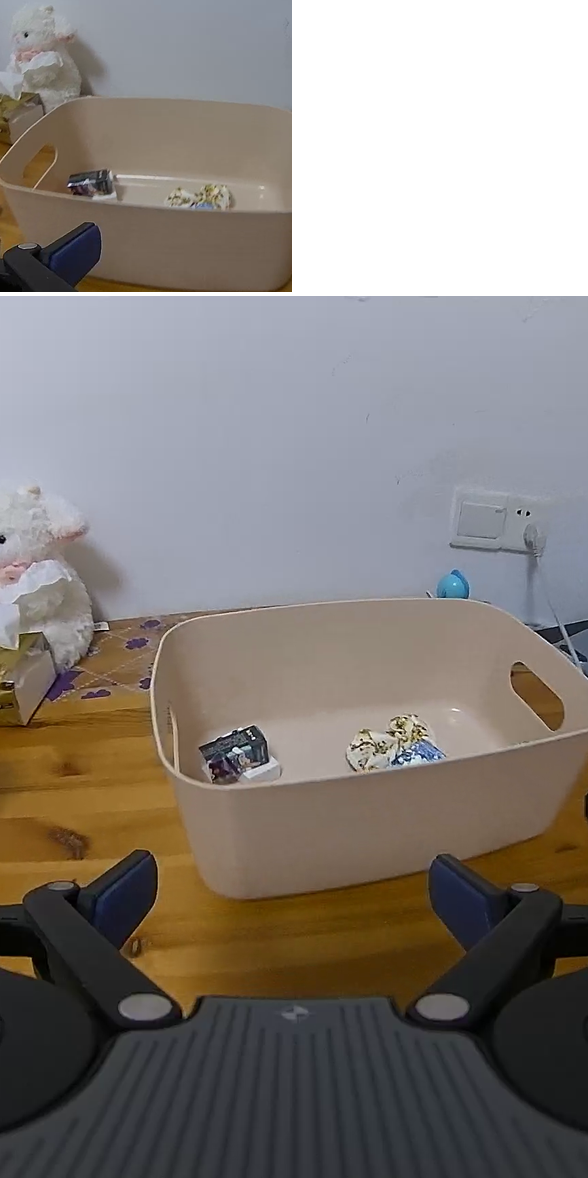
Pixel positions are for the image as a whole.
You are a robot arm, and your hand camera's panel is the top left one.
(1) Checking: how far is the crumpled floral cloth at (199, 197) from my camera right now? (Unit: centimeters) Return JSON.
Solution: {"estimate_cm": 41.2}
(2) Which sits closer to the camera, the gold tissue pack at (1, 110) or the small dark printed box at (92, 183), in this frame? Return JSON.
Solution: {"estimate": "small dark printed box"}
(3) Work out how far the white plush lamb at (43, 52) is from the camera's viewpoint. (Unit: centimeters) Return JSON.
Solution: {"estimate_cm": 66.0}
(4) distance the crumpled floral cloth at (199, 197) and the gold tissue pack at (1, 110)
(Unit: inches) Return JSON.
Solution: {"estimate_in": 16.4}
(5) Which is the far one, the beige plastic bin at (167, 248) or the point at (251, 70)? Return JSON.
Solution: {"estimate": "point at (251, 70)"}
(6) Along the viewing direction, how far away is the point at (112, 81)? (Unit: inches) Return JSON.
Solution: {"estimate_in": 30.3}
